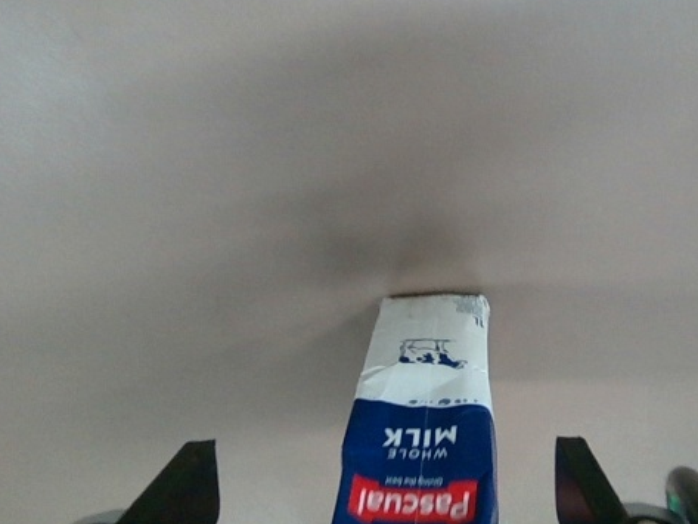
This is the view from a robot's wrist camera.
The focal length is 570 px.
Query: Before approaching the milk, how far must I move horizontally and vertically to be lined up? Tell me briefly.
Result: Move the gripper 1.0cm to the right and 4.5cm down.
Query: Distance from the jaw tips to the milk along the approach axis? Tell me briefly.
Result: Close to 6.7cm.
